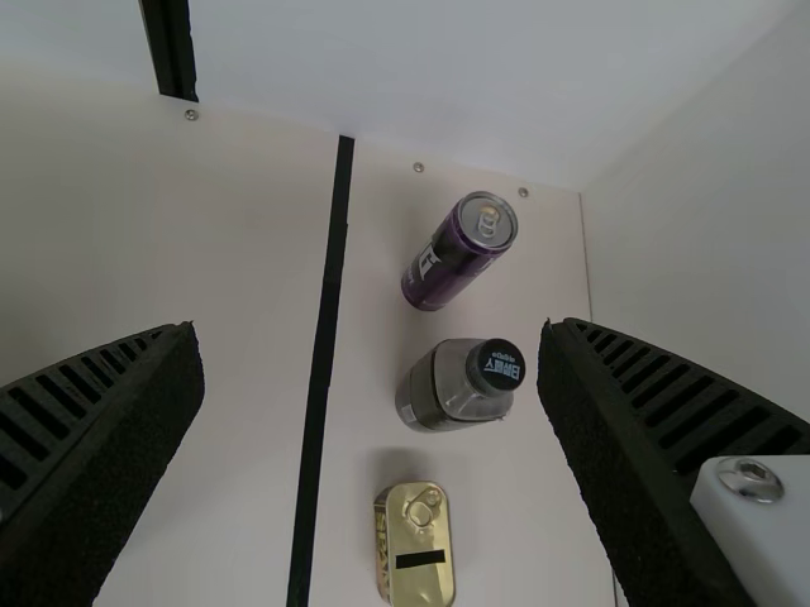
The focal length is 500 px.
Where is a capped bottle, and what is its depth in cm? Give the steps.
Pixel: (458, 386)
Opposite edges: (460, 339), (460, 428)
Size in the image = 428 − 339 = 89 px
Actual size ≈ 7.0 cm
Distance = focal length × actual size / size in the image = 500 × 7.0 / 89 = 39.3 cm
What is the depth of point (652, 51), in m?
0.453
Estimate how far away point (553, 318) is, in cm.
57.9
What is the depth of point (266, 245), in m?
0.502
